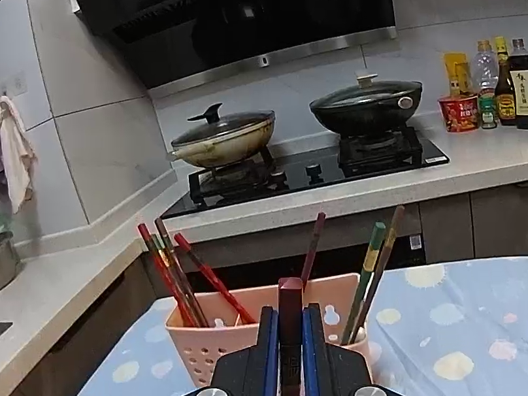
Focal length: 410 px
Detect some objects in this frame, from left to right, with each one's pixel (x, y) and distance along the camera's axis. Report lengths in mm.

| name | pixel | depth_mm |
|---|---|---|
| pink plastic basket | [198, 348] | 365 |
| stainless steel pot | [220, 141] | 1069 |
| black gas stove | [262, 176] | 1157 |
| black wok with lid | [372, 106] | 979 |
| dark sauce bottle | [504, 89] | 1089 |

